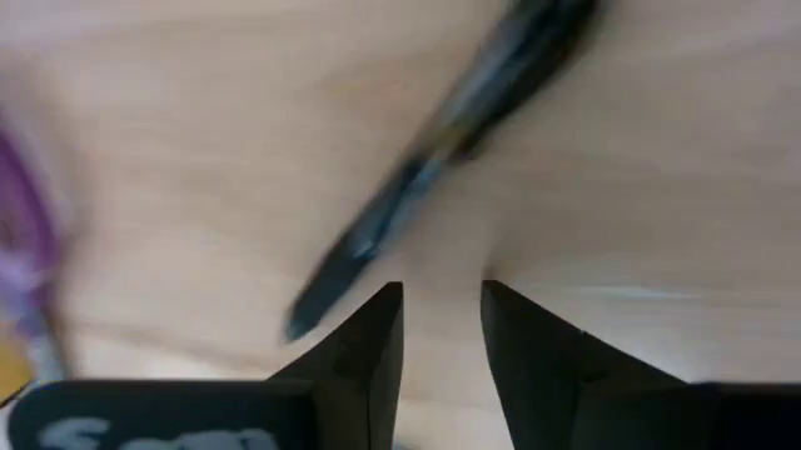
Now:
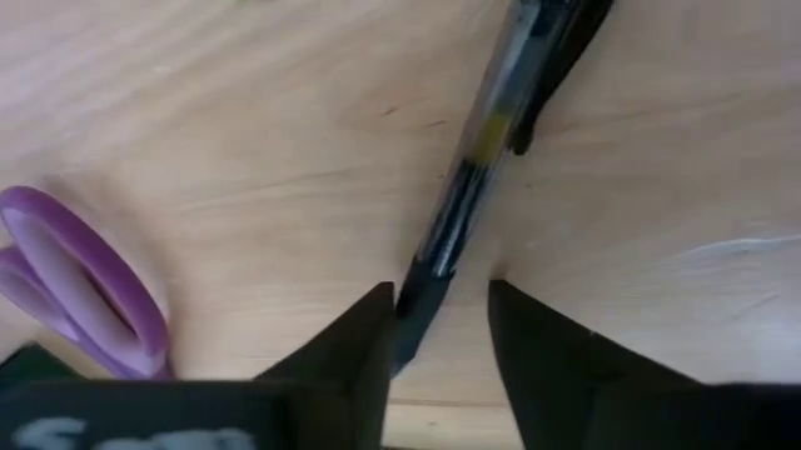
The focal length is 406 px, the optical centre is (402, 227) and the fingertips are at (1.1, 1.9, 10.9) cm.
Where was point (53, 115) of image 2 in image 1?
out of view
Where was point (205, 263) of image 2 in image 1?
[126, 186]
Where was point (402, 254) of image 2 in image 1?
[338, 228]
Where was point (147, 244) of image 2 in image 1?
[69, 154]
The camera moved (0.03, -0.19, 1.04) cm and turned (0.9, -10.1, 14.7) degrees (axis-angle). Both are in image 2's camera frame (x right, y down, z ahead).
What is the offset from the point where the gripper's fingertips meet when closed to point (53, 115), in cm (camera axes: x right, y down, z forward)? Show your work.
Match in image 1: out of view, so can't triangulate
Depth by eye: about 10.7 cm
Right of the camera = (x - centre x) * depth / focal length = (53 - 402) * 10.7 / 406 = -9.2 cm
Down from the camera = (y - centre y) * depth / focal length = (115 - 227) * 10.7 / 406 = -3.0 cm
Offset = (right, down, depth) - fingertips = (-9.2, -3.0, 10.7) - (1.1, 1.9, 10.9) = (-10.3, -4.9, -0.2) cm
Is that point where the fingertips would close? no
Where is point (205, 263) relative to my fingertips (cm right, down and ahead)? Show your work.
Match in image 1: (126, 186)
Lens distortion: small, but the point shifts too little to triangulate reliably
Depth by eye: about 12.8 cm
Right of the camera = (x - centre x) * depth / focal length = (205 - 402) * 12.8 / 406 = -6.2 cm
Down from the camera = (y - centre y) * depth / focal length = (263 - 227) * 12.8 / 406 = 1.1 cm
Offset = (right, down, depth) - fingertips = (-6.2, 1.1, 12.8) - (1.1, 1.9, 10.9) = (-7.3, -0.8, 1.9) cm
Is that point where the fingertips would close? no
